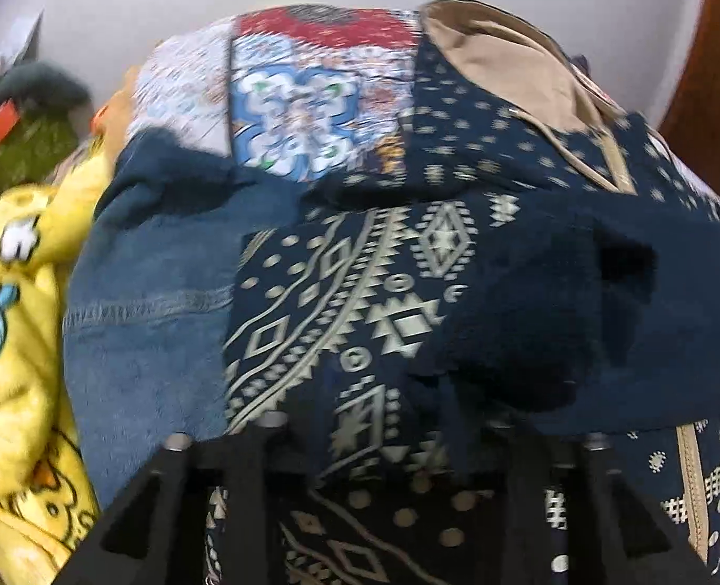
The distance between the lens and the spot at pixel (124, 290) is 6 inches.
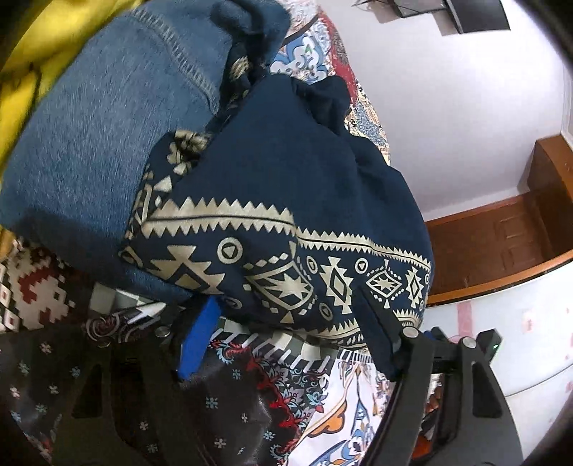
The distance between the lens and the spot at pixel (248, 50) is 6 inches.
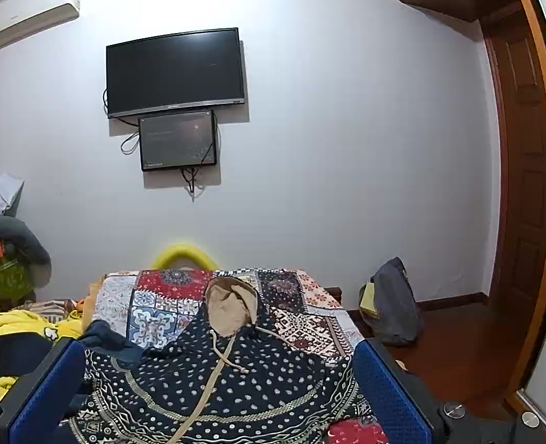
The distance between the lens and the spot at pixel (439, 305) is 76 inches.
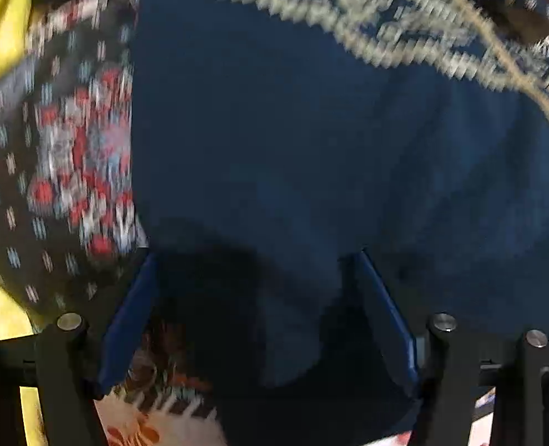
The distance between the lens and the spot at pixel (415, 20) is 6 inches.
